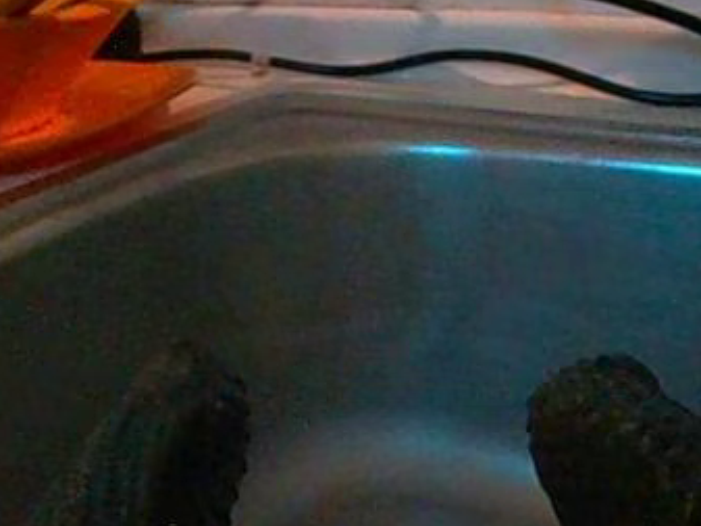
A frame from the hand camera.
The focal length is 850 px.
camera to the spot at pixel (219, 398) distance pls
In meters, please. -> The camera is separated from the spot at pixel (219, 398) by 0.092 m.
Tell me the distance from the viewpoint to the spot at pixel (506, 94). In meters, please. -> The distance from the camera to the spot at pixel (506, 94) is 0.419 m.
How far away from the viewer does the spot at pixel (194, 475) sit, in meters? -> The range from the camera to the spot at pixel (194, 475) is 0.080 m.
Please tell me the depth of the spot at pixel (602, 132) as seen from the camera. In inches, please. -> From where the picture was taken, the spot at pixel (602, 132) is about 13.9 in away.
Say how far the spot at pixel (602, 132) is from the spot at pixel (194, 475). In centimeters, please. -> The distance of the spot at pixel (602, 132) from the spot at pixel (194, 475) is about 30.8 cm.
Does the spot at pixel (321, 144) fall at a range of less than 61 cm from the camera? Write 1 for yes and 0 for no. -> 1
